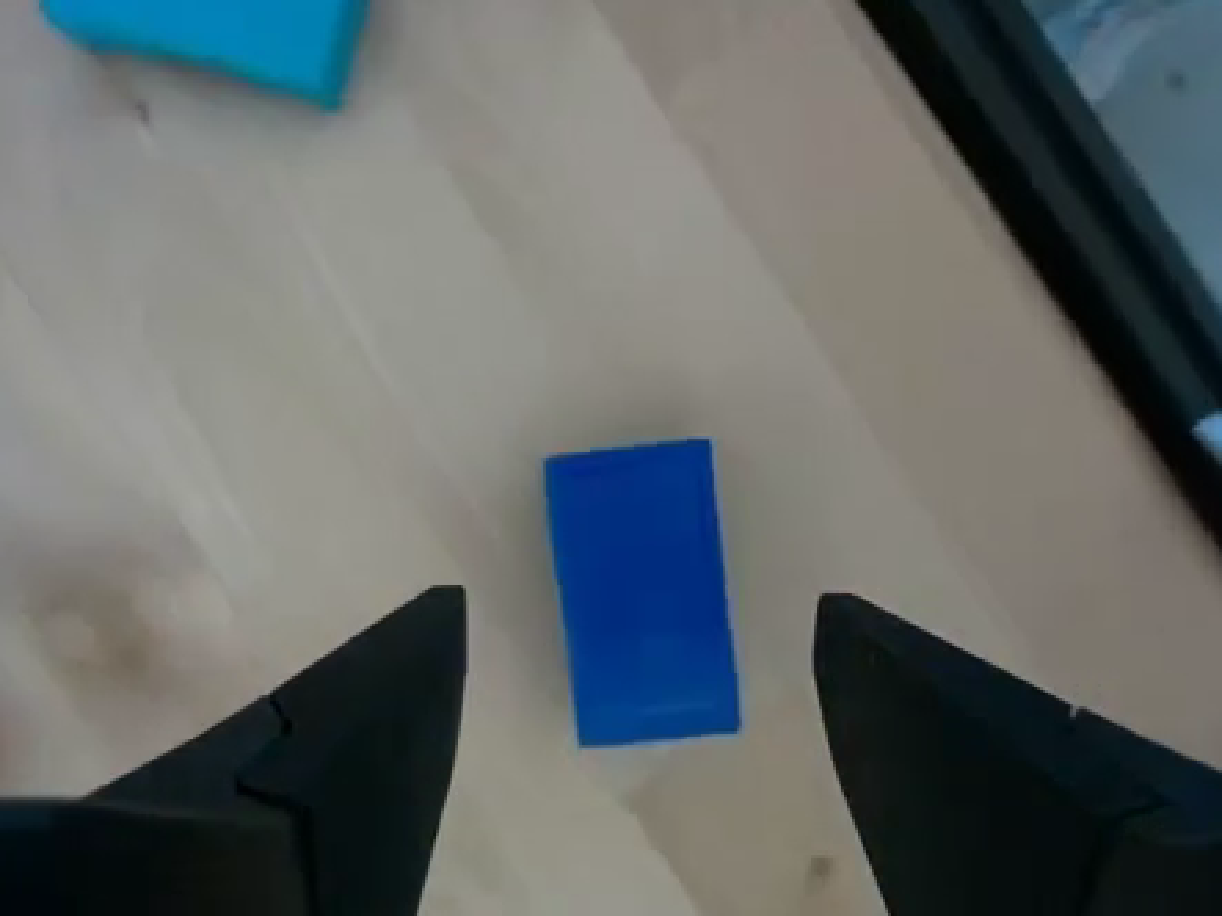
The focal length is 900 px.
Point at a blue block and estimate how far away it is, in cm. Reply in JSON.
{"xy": [641, 589], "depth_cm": 18.5}
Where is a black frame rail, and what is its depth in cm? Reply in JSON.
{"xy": [1099, 271], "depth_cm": 19.3}
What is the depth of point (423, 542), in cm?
20.2
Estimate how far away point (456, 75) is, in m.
0.20
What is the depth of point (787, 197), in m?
0.20
